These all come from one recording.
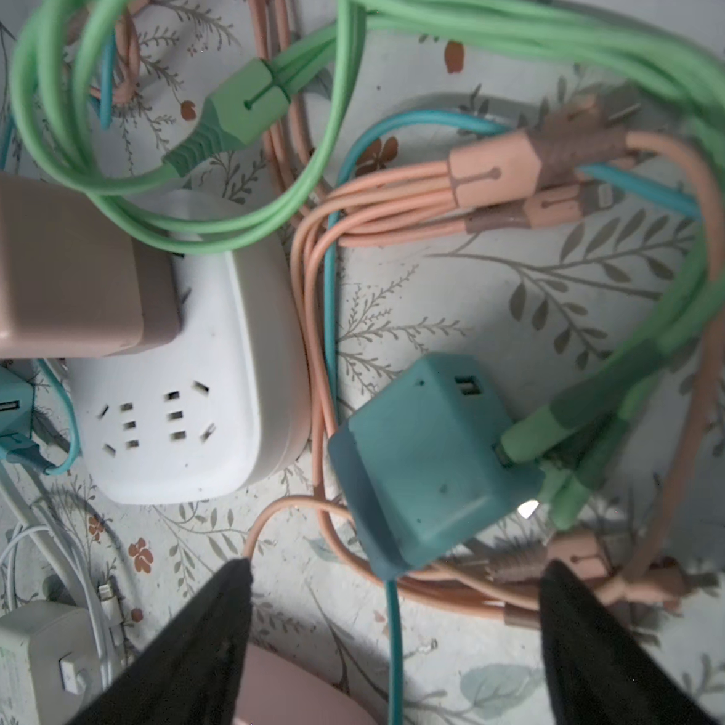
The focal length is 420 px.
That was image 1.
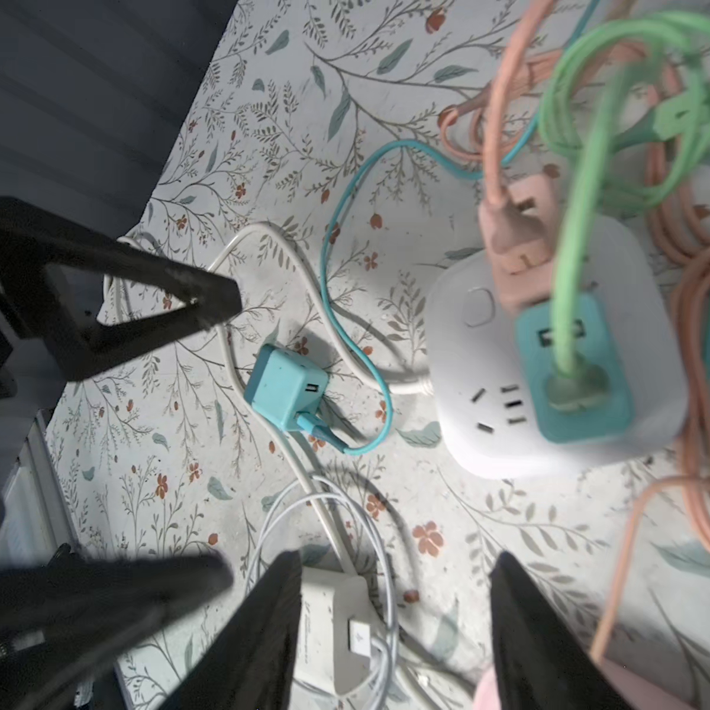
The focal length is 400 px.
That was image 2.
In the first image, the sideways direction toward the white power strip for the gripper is left.
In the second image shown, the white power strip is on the right.
